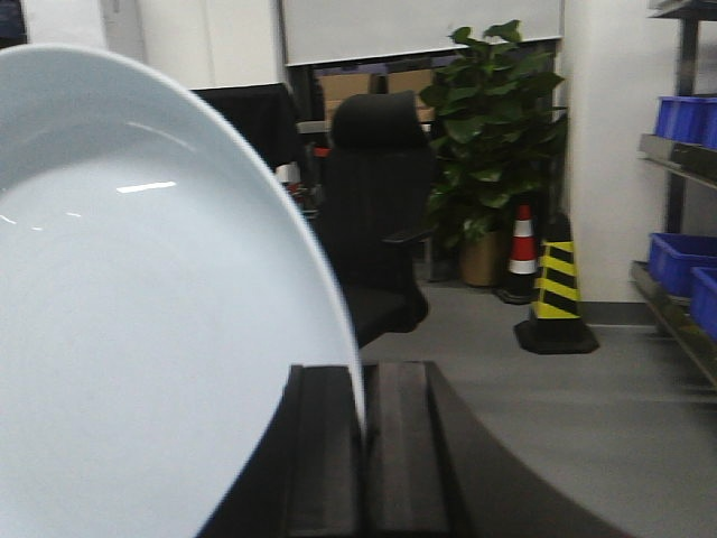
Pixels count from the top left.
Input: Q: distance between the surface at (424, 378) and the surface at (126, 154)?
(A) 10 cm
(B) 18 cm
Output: (A) 10 cm
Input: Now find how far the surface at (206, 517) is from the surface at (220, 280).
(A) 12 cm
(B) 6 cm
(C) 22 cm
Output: (B) 6 cm
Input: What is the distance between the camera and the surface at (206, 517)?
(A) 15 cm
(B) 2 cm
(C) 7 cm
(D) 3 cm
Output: (A) 15 cm
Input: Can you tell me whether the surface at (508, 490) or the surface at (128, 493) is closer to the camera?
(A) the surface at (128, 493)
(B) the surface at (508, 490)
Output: (B) the surface at (508, 490)
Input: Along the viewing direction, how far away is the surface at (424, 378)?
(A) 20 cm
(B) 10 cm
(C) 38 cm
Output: (B) 10 cm
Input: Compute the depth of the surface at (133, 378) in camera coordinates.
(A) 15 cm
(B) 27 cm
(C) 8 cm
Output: (A) 15 cm
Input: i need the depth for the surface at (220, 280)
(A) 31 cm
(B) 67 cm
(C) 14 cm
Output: (C) 14 cm
